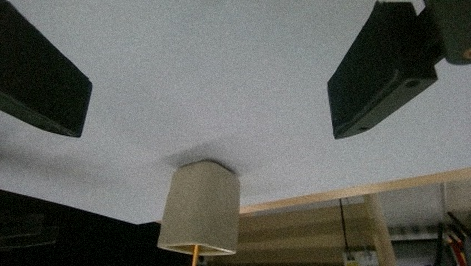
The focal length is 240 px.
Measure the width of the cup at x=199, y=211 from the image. 3.7 in
